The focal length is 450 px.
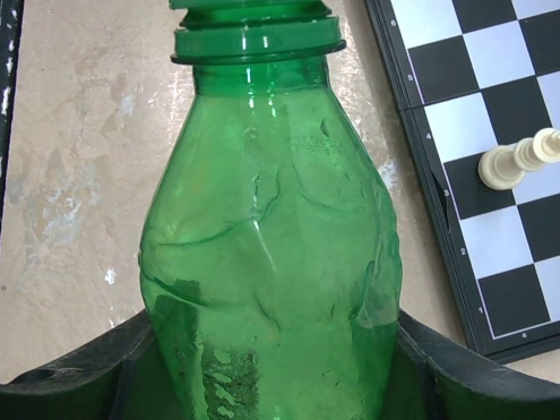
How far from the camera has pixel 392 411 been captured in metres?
0.097

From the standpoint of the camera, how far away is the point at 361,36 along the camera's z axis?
0.967ft

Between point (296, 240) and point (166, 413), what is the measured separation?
58 millimetres

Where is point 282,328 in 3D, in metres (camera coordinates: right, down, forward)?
(0.000, 0.022, 0.080)

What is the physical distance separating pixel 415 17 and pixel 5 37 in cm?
25.9

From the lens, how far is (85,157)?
28.3 centimetres

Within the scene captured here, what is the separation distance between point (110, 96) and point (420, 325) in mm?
254

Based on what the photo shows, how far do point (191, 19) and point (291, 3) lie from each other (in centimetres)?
1.7

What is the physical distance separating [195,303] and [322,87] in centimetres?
4.6

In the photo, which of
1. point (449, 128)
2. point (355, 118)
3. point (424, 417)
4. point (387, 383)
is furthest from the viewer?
point (355, 118)

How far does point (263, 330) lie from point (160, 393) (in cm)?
3.6

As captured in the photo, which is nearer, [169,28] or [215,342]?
[215,342]

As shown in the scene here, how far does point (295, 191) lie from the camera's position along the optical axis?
3.13 inches

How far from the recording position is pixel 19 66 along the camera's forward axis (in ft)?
0.953

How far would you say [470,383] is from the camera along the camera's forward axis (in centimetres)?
6.8

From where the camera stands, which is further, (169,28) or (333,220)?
(169,28)

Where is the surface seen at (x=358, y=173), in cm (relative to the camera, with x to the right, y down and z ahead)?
(1.5, -0.7, 8.6)

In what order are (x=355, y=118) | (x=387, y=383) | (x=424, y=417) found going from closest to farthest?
(x=424, y=417) < (x=387, y=383) < (x=355, y=118)

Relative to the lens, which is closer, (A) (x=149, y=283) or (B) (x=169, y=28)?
(A) (x=149, y=283)

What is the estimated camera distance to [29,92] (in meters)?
0.288

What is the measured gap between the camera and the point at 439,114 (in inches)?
10.51

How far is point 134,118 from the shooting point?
287 mm

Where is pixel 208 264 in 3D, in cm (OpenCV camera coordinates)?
(-1.3, 1.0, 8.1)
